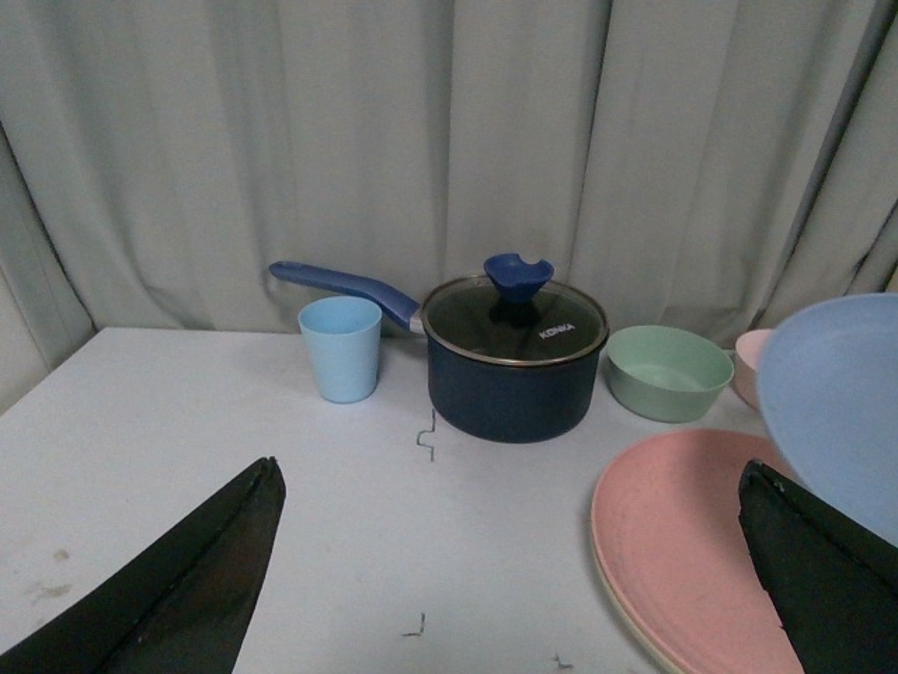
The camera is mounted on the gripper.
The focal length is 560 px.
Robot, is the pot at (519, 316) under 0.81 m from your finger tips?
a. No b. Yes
b

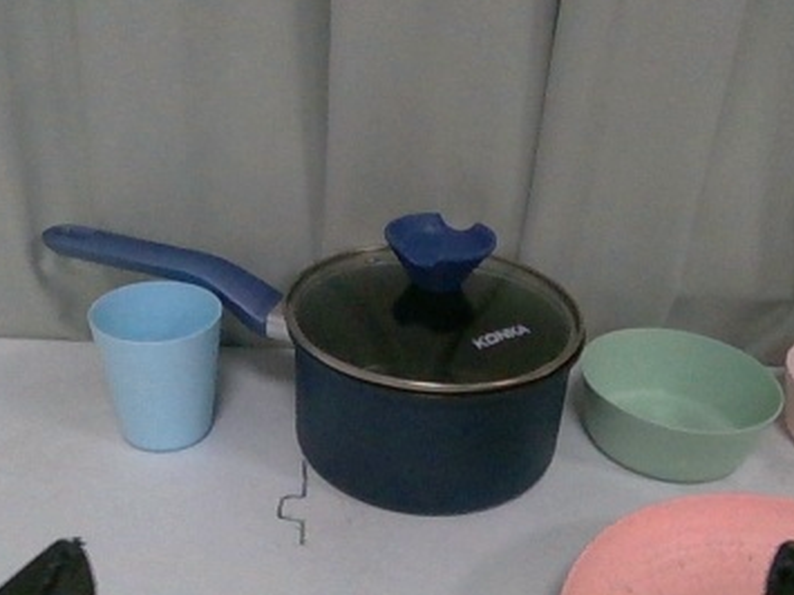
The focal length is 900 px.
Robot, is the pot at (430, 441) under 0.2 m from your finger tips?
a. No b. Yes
a

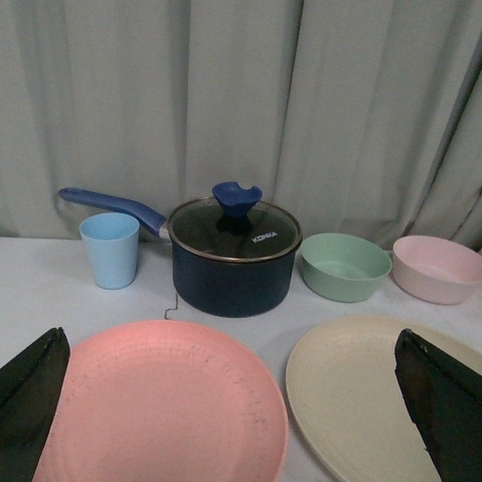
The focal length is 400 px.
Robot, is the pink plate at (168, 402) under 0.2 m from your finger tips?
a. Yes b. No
b

